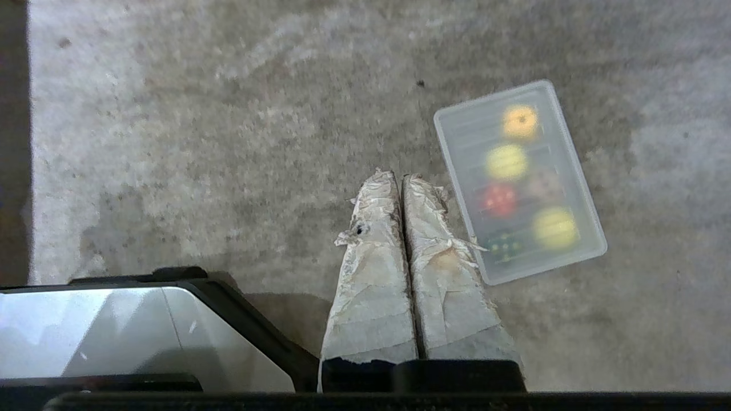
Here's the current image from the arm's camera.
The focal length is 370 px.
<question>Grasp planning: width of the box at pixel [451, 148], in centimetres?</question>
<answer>Around 18.8 centimetres.</answer>
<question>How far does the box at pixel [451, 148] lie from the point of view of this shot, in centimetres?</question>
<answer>Around 56.2 centimetres.</answer>
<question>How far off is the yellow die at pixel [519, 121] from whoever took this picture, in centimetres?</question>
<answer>Around 56.6 centimetres.</answer>
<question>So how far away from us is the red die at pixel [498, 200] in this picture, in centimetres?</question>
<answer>Around 56.7 centimetres.</answer>
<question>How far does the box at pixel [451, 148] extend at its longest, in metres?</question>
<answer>Around 0.277 metres.</answer>
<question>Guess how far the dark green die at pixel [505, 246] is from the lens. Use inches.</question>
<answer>Around 22.1 inches.</answer>
